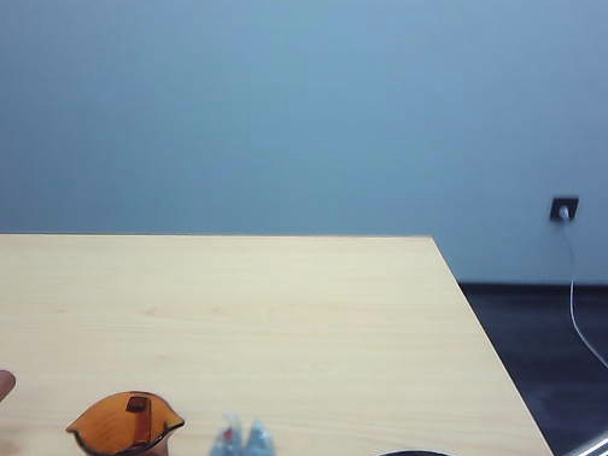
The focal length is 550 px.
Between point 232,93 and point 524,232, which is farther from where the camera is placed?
point 524,232

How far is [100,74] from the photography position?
66.51 inches

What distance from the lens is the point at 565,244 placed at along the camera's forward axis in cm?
210.5

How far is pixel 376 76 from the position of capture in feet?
5.820

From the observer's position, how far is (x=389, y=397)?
1.544 ft

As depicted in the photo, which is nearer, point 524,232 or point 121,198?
point 121,198

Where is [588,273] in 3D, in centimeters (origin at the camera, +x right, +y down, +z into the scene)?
(111.0, 17.7, 217.2)

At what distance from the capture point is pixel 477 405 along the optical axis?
18.35 inches

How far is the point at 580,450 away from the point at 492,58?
167.5cm

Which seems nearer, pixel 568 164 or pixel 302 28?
pixel 302 28

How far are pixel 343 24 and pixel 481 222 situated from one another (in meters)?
0.880

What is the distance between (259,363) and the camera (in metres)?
0.507

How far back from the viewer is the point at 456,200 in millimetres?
1992

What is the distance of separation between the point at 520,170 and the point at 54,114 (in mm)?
1582

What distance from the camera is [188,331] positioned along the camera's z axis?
0.552 metres

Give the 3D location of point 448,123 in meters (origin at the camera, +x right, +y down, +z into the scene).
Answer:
(0.489, -0.354, 1.868)

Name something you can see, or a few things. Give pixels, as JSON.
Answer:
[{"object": "brown beaker", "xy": [124, 450]}]

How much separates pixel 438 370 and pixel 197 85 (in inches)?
56.34
